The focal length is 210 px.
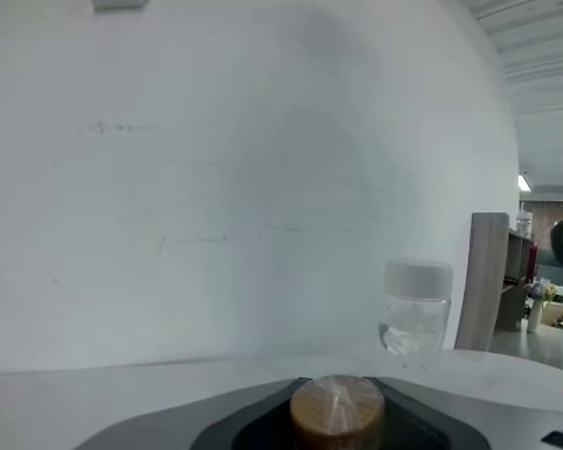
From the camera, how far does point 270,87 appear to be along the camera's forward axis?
13.05 inches

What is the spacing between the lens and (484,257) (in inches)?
19.98

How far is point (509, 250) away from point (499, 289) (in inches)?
12.58

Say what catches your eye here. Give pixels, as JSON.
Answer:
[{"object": "small bottle", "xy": [338, 435]}]

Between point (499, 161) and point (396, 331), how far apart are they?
1.207 metres

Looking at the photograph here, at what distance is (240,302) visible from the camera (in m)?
0.307

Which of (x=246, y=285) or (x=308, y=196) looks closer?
(x=246, y=285)

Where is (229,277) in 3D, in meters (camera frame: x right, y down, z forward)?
(-0.076, 0.073, 0.304)

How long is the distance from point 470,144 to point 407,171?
0.444 m

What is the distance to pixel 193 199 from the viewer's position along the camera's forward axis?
29.3cm

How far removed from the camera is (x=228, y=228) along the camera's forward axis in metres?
0.308

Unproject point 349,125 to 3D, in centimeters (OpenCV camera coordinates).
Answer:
(12.0, -19.5, 38.2)

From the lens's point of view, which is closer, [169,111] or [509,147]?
[169,111]

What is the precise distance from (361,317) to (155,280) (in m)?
0.371

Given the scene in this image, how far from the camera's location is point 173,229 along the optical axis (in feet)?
0.929

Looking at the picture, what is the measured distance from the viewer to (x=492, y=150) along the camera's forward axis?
678mm

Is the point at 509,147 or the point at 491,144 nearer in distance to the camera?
the point at 491,144

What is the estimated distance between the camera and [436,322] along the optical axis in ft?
0.448
